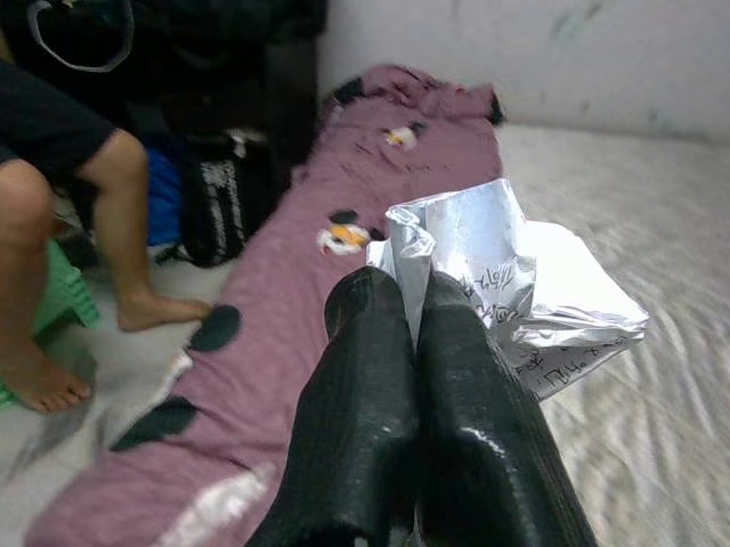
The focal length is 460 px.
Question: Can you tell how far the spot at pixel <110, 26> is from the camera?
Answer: 101.0 cm

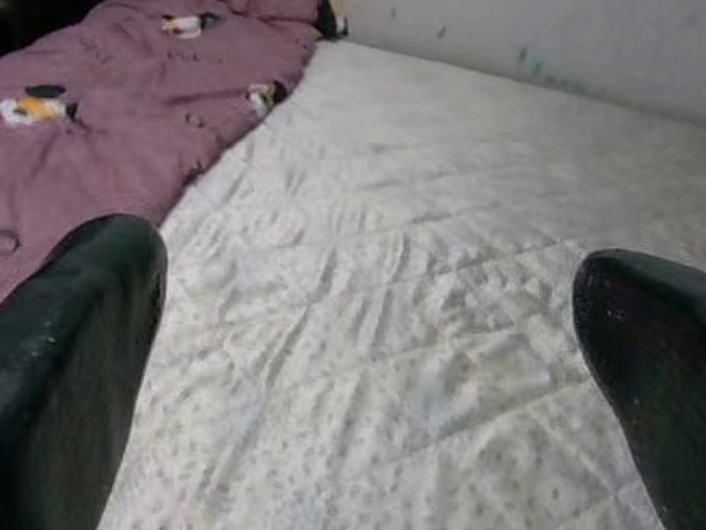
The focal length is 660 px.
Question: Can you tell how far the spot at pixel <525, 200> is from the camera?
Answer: 91.4 cm

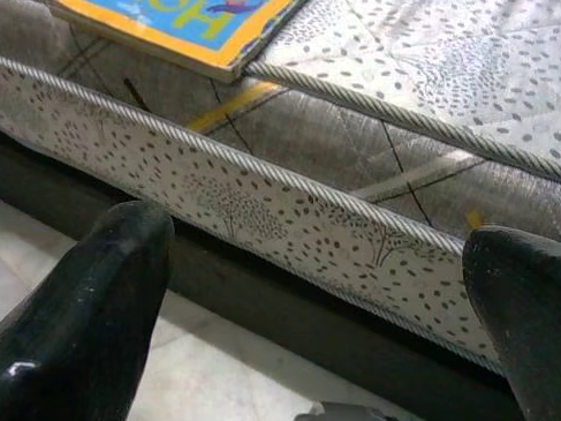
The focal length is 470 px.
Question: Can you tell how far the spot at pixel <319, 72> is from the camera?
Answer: 33.6 cm

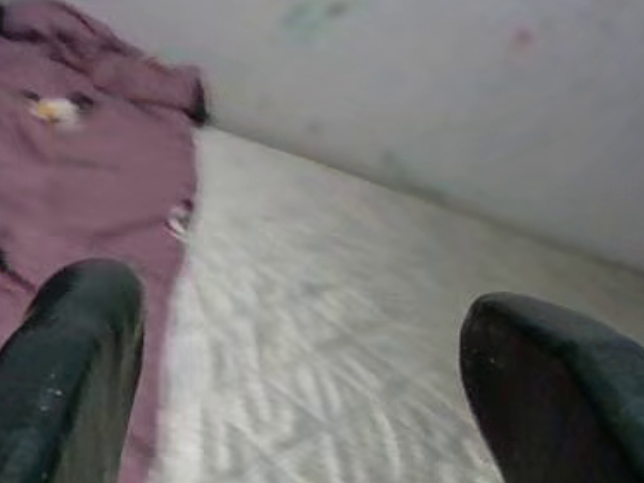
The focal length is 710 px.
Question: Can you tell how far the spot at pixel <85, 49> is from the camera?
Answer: 122.5 cm

